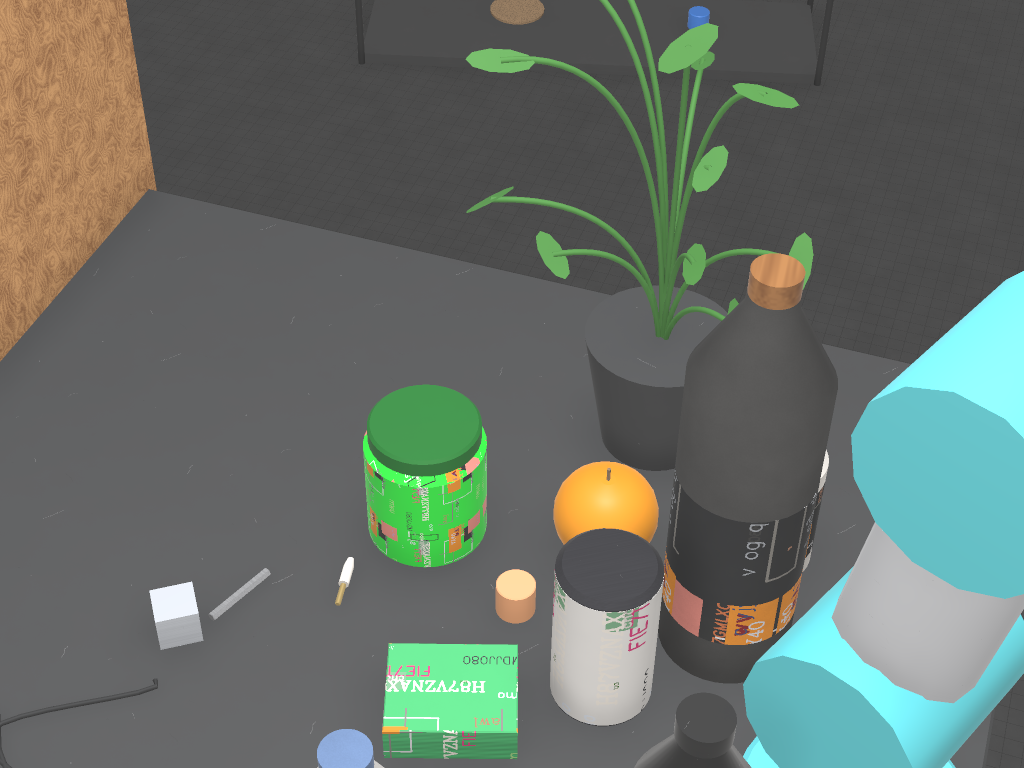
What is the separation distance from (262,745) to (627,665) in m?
0.237

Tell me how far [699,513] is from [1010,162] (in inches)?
69.97

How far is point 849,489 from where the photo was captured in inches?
48.57

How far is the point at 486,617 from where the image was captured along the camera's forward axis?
114.2cm

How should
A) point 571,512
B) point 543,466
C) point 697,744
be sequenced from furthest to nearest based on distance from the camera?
point 543,466
point 571,512
point 697,744

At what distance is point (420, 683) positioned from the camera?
1.065 metres

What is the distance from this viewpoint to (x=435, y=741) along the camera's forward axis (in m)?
1.045

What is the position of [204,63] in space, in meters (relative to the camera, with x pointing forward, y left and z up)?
(2.789, 0.508, 0.530)

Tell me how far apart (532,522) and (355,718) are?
0.675ft

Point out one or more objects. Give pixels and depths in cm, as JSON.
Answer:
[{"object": "cylinder", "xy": [515, 596], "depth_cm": 112.2}, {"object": "can", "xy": [605, 625], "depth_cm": 100.4}]

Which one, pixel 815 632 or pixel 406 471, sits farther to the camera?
pixel 406 471

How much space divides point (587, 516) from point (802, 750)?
0.898 feet

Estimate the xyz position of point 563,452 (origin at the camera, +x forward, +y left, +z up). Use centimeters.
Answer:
(125.8, -3.8, -5.1)

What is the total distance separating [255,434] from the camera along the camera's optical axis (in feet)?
4.161

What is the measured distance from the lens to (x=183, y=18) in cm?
289.3

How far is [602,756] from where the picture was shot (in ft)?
3.480

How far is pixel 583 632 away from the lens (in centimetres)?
101.5

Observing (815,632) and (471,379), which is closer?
(815,632)
